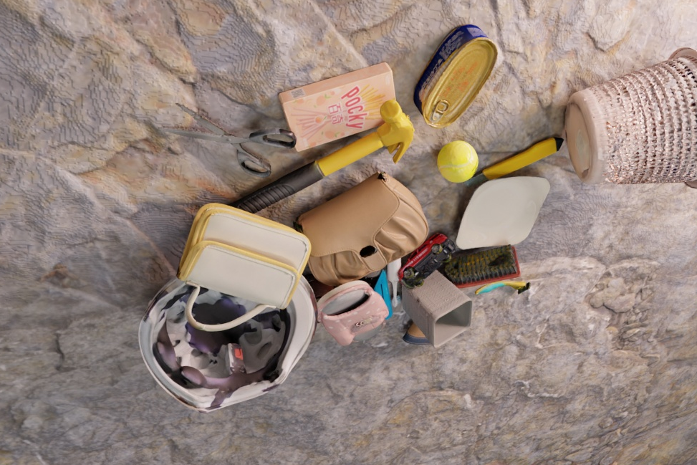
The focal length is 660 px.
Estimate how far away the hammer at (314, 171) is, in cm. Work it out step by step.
Edges: (246, 211), (402, 108)
True span parallel to the image plane ~ 27.2 cm
Span in pixels = sqrt((402 - 246)**2 + (211 - 108)**2) = 187 px
Distance = focal length * true span / span in pixels = 660 * 27.2 / 187 = 96.0 cm
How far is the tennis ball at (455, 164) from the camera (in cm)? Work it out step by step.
Edges: (457, 140), (457, 182)
True span parallel to the image plane ~ 6.8 cm
Span in pixels = 182 - 140 = 42 px
Distance = focal length * true span / span in pixels = 660 * 6.8 / 42 = 106.9 cm
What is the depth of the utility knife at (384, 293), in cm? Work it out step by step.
Edges: (380, 271), (389, 318)
True span parallel to the image plane ~ 9.0 cm
Span in pixels = sqrt((389 - 380)**2 + (318 - 271)**2) = 48 px
Distance = focal length * true span / span in pixels = 660 * 9.0 / 48 = 123.8 cm
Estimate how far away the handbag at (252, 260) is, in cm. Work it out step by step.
Edges: (248, 211), (208, 332)
True span parallel to the image plane ~ 18.0 cm
Span in pixels = sqrt((248 - 208)**2 + (332 - 211)**2) = 127 px
Distance = focal length * true span / span in pixels = 660 * 18.0 / 127 = 93.5 cm
